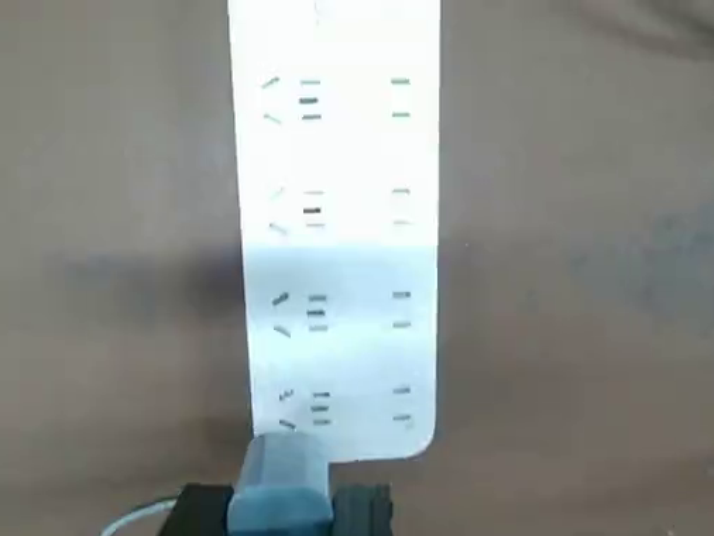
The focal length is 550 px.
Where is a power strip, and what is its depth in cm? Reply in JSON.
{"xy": [333, 74], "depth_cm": 20.4}
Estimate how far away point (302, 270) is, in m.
0.220
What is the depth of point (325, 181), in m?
0.213
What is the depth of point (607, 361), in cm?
26.4
